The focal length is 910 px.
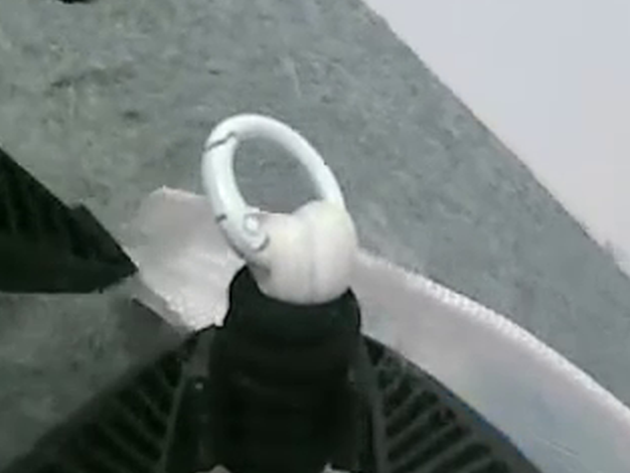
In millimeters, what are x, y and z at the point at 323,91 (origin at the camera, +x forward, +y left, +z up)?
(454, -4, 73)

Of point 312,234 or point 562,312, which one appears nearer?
point 312,234

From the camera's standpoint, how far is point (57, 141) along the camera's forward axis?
1.136 feet

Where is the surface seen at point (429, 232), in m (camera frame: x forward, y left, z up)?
(0.429, -0.054, 0.002)

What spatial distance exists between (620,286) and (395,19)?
195 millimetres

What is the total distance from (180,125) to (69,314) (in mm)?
113

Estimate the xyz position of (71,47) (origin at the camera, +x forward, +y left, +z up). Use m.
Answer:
(0.382, 0.103, 0.080)

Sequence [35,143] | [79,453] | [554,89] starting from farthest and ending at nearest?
[554,89], [35,143], [79,453]

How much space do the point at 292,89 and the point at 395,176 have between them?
66 mm

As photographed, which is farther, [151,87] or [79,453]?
[151,87]

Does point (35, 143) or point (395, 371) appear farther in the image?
point (35, 143)

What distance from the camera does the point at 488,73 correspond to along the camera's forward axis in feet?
1.633

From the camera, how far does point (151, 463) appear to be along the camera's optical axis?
4.03 inches

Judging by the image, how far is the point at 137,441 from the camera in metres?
0.105

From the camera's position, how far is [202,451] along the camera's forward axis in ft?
0.405

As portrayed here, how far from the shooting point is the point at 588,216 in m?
0.491

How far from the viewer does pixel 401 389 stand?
116 millimetres

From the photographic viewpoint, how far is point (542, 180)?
0.499m

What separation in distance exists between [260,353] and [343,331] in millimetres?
11

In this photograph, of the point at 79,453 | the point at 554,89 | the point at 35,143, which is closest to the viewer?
the point at 79,453

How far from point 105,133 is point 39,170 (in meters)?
0.037

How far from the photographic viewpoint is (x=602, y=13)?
0.452m
